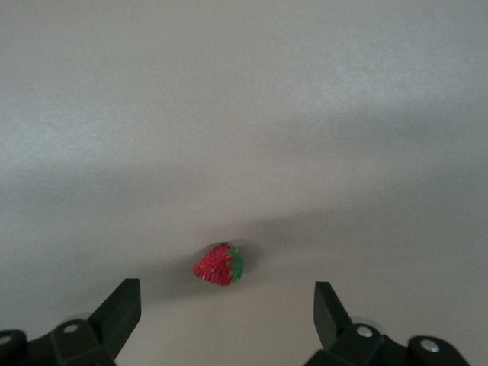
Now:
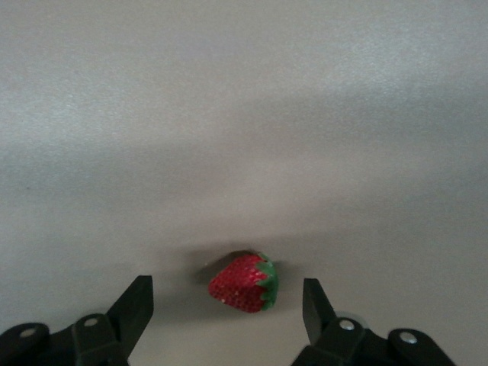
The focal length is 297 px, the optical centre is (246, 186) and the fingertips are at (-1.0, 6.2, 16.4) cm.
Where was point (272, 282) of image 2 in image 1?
[237, 262]
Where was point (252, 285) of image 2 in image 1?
[223, 265]
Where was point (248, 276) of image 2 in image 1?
[221, 259]
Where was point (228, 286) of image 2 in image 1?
[206, 267]
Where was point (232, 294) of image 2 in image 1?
[209, 272]
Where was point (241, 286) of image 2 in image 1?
[216, 266]
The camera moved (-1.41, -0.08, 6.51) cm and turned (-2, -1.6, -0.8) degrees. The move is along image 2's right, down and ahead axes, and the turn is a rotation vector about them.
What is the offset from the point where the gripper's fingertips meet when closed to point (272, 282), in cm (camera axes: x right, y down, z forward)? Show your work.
Match in image 1: (237, 262)
Lens distortion: small
With the camera's turn undone = (237, 262) rotated by (2, 1.6, 0.8) degrees = (244, 251)
Shift in y = 251 - 282 = -31 px
Pixels from centre = 251 - 186 = 65 px
Depth = (focal length * move down - pixels from centre * move ahead) / shift = (297 * (-0.08) - 65 * 6.51) / (-31) = (-23.76 - 423.15) / (-31) = -446.91 / (-31) = 14.4 cm
Right of the camera = (x - centre x) * depth / focal length = (272 - 246) * 14.4 / 297 = 1.3 cm
Down from the camera = (y - centre y) * depth / focal length = (282 - 186) * 14.4 / 297 = 4.7 cm
From the fingertips = (right, down, depth) - fingertips = (1.3, 4.7, 14.4) - (-1.0, 6.2, 16.4) = (2.3, -1.5, -2.0) cm
Is that point where the fingertips would close? maybe
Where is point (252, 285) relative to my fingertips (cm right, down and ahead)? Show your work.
Match in image 1: (223, 265)
Lens distortion: small
With the camera's turn undone = (223, 265) rotated by (2, 1.6, 0.8) degrees = (230, 254)
Shift in y = 254 - 285 = -31 px
Pixels from centre = 254 - 186 = 68 px
Depth = (focal length * move down - pixels from centre * move ahead) / shift = (297 * (-0.08) - 68 * 6.51) / (-31) = (-23.76 - 442.68) / (-31) = -466.44 / (-31) = 15.0 cm
Right of the camera = (x - centre x) * depth / focal length = (252 - 246) * 15.0 / 297 = 0.3 cm
Down from the camera = (y - centre y) * depth / focal length = (285 - 186) * 15.0 / 297 = 5.0 cm
From the fingertips = (right, down, depth) - fingertips = (0.3, 5.0, 15.0) - (-1.0, 6.2, 16.4) = (1.3, -1.2, -1.4) cm
Is that point where the fingertips would close? maybe
